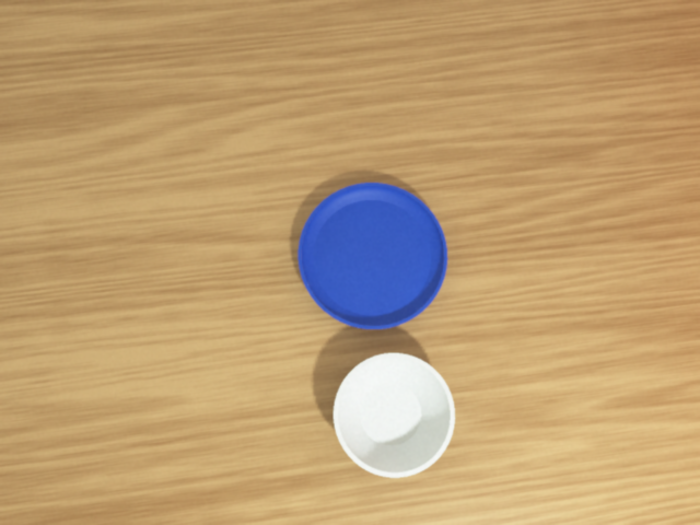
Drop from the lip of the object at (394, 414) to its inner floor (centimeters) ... 3.2
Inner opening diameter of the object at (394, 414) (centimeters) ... 9.5
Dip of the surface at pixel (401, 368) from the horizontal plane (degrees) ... 58
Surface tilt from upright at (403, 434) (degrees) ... 89
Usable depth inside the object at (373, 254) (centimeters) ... 1.1
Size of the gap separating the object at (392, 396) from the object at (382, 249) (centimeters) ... 2.9
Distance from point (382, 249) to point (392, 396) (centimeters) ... 13.3
